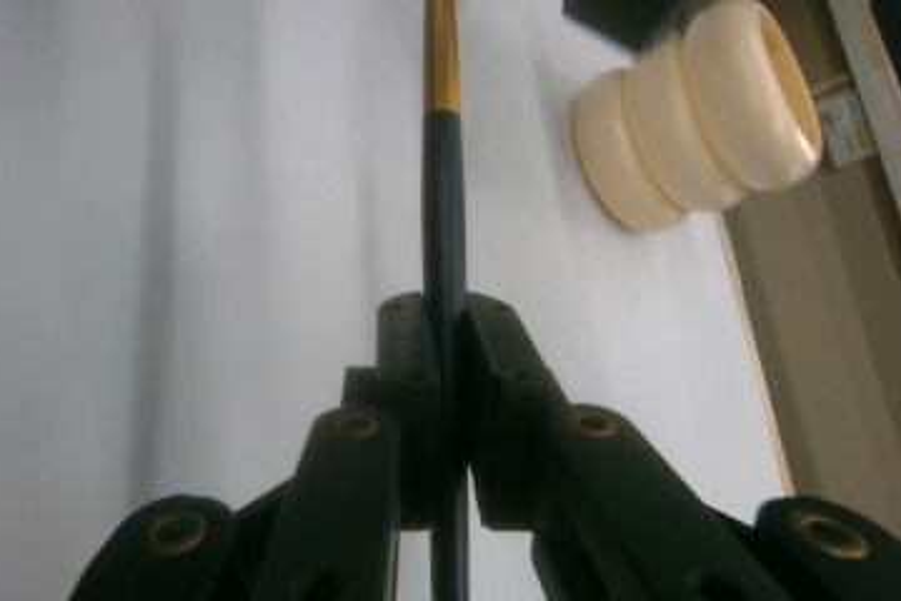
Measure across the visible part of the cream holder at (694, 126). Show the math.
Real size ≈ 13.0 cm
Opposite edges: (589, 176), (800, 71)
Apparent size = √((800 - 589)² + (176 - 71)²) = 236 px
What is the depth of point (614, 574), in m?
0.05
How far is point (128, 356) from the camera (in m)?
0.13
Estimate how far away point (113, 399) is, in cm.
12.9
